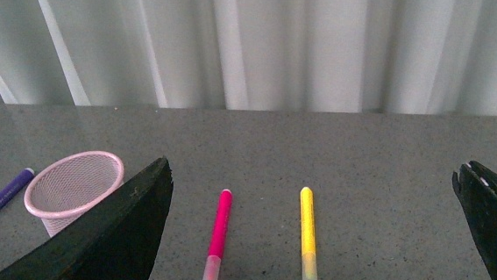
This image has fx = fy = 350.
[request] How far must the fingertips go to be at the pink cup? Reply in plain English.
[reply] From the fingertips, the distance to the pink cup comes to 376 millimeters.
